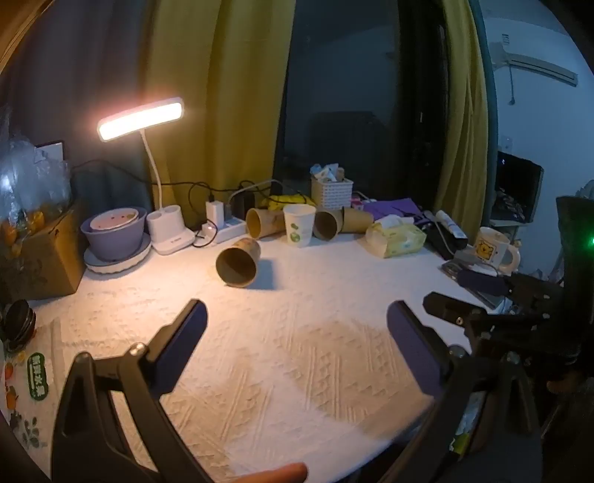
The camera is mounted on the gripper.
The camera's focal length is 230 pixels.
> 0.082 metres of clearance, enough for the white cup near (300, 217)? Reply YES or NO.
YES
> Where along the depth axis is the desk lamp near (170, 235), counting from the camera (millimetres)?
About 473 millimetres
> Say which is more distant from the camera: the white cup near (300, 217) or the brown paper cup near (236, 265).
The white cup
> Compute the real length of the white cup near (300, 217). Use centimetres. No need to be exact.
About 10 centimetres
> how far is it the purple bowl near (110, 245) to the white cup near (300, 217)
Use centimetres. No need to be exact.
About 40 centimetres
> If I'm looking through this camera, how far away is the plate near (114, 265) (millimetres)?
About 333 millimetres
